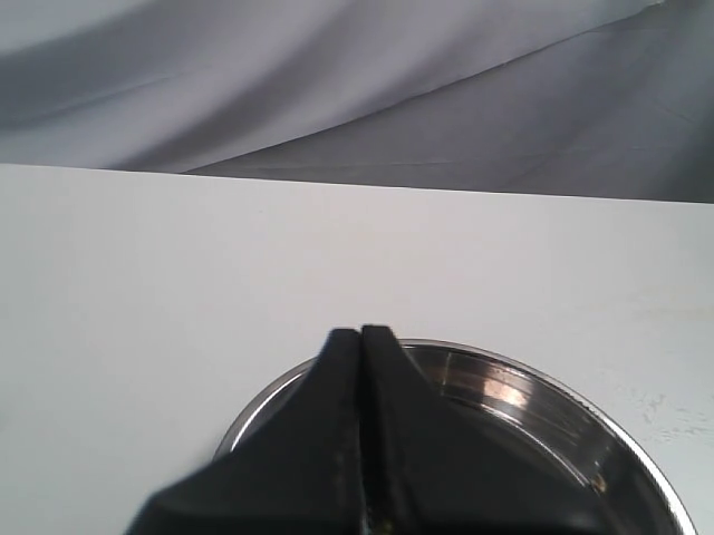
- true distance point (x=182, y=151) to point (x=504, y=426): 95.7 cm
- point (x=182, y=151) depth from viewpoint: 112.2 cm
- point (x=270, y=56) or the plate at pixel (x=536, y=391) nearer camera: the plate at pixel (x=536, y=391)
- point-to-point distance the plate at pixel (x=536, y=391)–point (x=600, y=250): 26.8 cm
- Distance (point (x=270, y=56), point (x=654, y=488)): 93.1 cm
- spatial distance point (x=684, y=457) to point (x=190, y=328): 33.8 cm
- point (x=654, y=488) distance from viewpoint: 26.1 cm
- point (x=600, y=250) depth from viewpoint: 54.0 cm
